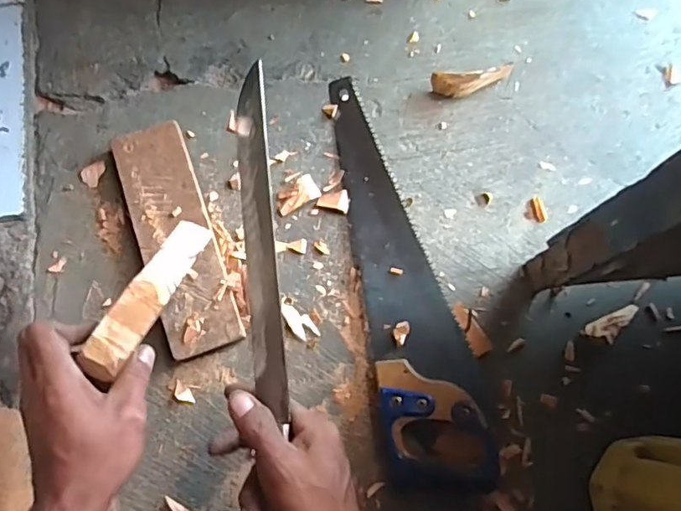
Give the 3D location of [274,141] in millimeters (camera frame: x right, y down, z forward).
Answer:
(-84, -139, 686)

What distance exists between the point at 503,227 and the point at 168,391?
1.406 ft

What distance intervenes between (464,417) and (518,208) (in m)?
0.261

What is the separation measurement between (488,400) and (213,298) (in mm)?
306

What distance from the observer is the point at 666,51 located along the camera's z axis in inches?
29.74

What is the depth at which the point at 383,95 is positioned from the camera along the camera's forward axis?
2.331ft

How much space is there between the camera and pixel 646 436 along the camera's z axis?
2.004ft

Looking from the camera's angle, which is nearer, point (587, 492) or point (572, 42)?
point (587, 492)

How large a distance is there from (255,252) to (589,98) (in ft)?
1.650

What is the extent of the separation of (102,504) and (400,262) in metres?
0.388

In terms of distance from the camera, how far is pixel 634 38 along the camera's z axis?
29.81 inches

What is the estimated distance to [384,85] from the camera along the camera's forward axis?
0.714 m

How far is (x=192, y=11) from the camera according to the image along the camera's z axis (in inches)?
28.54

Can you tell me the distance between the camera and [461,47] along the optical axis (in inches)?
29.03

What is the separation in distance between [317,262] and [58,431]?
1.170 feet

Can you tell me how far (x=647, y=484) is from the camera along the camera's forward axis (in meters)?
0.556

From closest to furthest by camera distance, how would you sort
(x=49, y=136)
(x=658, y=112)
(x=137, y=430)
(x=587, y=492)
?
(x=137, y=430)
(x=587, y=492)
(x=49, y=136)
(x=658, y=112)

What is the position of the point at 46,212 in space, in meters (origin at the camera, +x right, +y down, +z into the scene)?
(-0.353, -0.051, 0.647)

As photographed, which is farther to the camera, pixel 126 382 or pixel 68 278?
pixel 68 278

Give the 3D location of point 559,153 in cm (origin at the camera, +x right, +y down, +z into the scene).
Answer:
(26.4, -12.3, 70.7)

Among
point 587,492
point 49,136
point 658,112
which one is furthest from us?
point 658,112

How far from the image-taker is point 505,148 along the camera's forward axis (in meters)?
0.706
